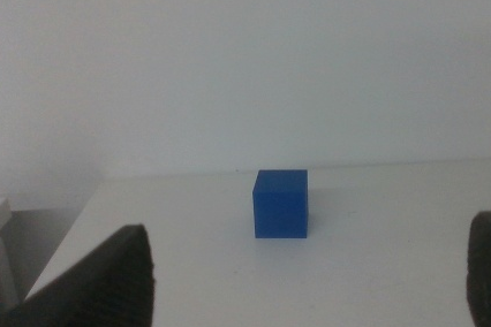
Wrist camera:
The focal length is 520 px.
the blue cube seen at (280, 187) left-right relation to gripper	Left.
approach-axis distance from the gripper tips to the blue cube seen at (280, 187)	35.2 cm.
